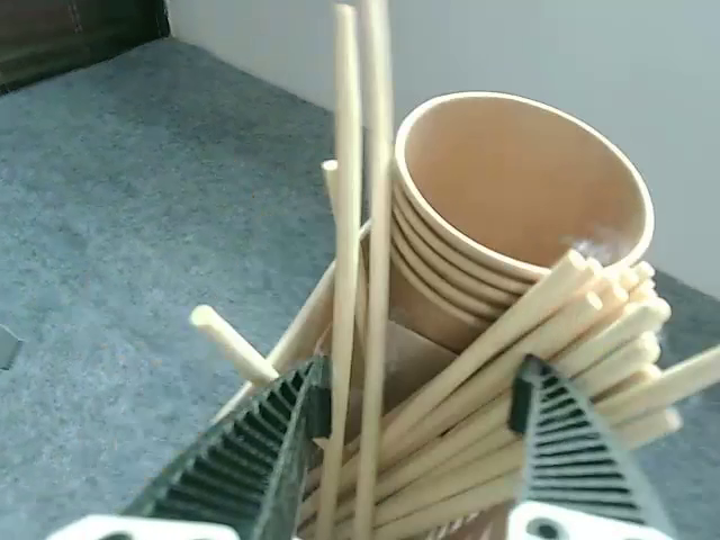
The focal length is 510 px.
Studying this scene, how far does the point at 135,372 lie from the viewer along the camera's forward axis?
295mm

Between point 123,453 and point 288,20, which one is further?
point 288,20

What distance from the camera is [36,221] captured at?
0.367 meters

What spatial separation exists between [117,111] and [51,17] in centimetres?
15.2

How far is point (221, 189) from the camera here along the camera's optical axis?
40.5 centimetres

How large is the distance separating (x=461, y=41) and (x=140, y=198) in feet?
0.899

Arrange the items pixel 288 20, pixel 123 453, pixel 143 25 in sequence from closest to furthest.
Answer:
pixel 123 453 < pixel 288 20 < pixel 143 25

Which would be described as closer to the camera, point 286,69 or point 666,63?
point 666,63

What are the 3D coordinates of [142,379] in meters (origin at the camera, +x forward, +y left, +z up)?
(0.293, 0.131, -0.063)

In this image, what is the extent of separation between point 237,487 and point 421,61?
40.2cm

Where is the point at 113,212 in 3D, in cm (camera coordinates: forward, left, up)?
(37.9, 19.2, 4.4)

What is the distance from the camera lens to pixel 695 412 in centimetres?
31.3

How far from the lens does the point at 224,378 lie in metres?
0.298

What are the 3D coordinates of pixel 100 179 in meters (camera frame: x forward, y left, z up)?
(0.400, 0.212, 0.072)

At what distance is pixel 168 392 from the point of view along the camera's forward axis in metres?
0.290

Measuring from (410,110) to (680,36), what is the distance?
0.216 m

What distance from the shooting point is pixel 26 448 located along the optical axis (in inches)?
10.35

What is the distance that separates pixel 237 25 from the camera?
1.772ft

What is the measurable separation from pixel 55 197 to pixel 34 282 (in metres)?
0.084

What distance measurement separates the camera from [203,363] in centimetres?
30.3

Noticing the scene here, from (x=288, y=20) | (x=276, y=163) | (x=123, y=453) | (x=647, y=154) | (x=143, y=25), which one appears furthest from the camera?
(x=143, y=25)

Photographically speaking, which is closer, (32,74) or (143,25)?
(32,74)

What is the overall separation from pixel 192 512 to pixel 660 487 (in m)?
0.289
